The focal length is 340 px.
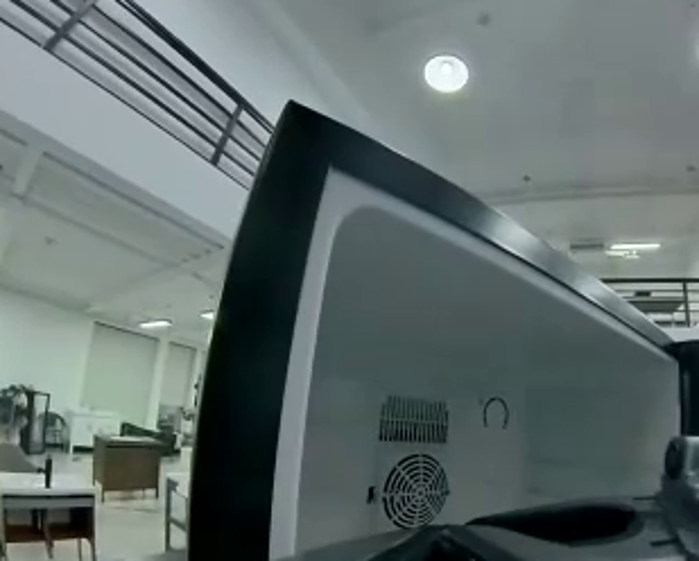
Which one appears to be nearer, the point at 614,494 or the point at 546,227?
the point at 614,494

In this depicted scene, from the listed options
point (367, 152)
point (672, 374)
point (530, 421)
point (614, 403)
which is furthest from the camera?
point (530, 421)

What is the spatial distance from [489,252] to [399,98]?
565.7 cm

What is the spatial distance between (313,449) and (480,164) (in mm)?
6446

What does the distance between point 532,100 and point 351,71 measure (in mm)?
2600

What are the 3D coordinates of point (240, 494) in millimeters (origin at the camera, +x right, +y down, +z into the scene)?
(-33, 58, 84)

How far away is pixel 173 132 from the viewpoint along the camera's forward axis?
269.2 centimetres

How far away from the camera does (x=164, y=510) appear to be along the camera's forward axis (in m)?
3.318

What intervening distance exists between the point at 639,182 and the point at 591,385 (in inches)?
271.59

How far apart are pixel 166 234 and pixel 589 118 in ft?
18.856

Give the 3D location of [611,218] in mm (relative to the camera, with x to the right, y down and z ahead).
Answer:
(5287, -1583, 5833)

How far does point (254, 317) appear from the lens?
0.102 m

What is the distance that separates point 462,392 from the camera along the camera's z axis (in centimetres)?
37.1

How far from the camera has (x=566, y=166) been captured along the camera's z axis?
525.7 centimetres

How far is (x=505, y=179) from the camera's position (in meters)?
6.018

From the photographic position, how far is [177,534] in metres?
2.381

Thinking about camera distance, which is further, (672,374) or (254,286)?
(672,374)

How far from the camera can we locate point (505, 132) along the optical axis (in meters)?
5.135

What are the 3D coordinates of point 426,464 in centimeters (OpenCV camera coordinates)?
(7.5, 19.2, 31.4)

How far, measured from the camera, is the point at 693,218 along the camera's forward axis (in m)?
4.764

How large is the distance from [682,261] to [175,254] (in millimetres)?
9836

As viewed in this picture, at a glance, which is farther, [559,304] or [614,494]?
[614,494]

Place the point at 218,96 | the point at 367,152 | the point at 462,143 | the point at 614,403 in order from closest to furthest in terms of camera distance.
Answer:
the point at 367,152
the point at 614,403
the point at 218,96
the point at 462,143
